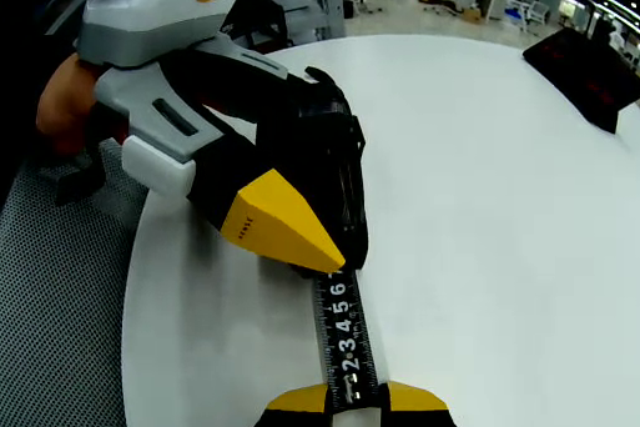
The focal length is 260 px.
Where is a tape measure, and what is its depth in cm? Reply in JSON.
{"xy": [352, 383], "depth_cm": 10.6}
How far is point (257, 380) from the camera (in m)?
0.128
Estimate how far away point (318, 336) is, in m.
0.139
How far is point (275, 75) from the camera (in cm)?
12.8
